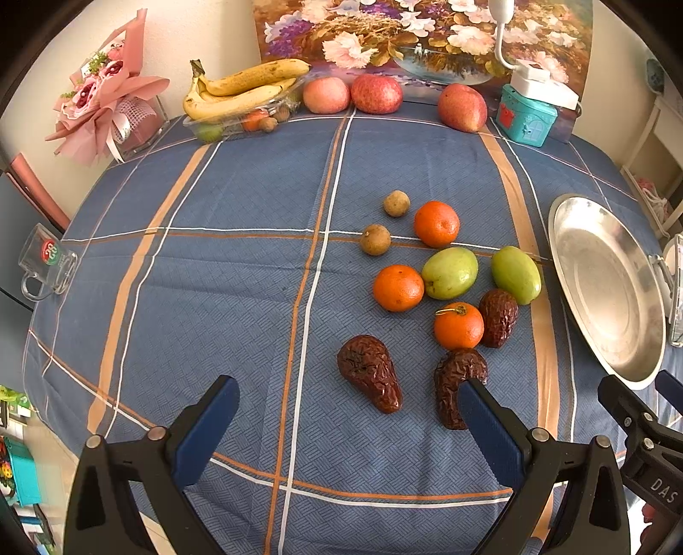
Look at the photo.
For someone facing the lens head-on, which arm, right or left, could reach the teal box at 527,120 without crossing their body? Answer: left
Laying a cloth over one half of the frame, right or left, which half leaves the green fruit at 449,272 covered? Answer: right
